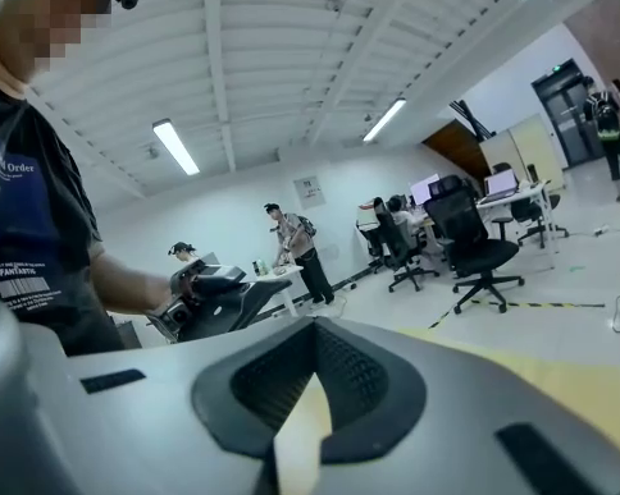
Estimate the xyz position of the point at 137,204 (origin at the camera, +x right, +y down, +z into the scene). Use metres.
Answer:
(-3.154, -0.724, 2.788)

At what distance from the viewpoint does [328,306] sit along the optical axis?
2763 millimetres

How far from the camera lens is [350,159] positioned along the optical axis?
3.883m

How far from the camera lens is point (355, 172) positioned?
3.878 metres

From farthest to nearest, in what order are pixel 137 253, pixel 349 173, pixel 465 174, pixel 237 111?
pixel 465 174 > pixel 349 173 > pixel 137 253 > pixel 237 111

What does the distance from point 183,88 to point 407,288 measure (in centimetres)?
348.9

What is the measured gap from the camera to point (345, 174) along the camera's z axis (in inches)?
149.48

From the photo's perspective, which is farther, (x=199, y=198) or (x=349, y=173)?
(x=349, y=173)

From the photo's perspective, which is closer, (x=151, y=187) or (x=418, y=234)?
(x=418, y=234)

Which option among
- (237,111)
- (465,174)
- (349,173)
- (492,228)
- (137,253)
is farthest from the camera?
(465,174)

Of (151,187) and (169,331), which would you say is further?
(151,187)

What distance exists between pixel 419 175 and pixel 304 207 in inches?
129.39

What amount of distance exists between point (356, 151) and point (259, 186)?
7.601 feet

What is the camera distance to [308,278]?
285.1cm

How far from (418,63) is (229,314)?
3.645 m

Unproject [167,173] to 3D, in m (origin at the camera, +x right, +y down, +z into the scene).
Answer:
(-2.468, -1.227, 2.731)

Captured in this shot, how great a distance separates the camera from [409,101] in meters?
2.868

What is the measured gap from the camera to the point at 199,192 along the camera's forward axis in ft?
10.206

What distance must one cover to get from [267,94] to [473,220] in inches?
106.48

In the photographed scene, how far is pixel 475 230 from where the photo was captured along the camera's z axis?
146.4 centimetres

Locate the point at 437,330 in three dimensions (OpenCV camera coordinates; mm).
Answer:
(1021, 693, 1350)

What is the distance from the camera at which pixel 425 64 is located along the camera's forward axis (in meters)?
1.902

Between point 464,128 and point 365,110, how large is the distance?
3495 mm
